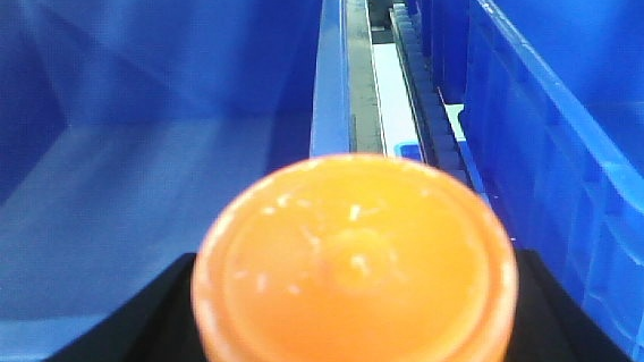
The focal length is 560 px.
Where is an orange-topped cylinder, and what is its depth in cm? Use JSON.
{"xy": [354, 268], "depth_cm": 8.2}
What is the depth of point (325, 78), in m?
0.317
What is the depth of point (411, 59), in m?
0.756
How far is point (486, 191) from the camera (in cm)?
50.4
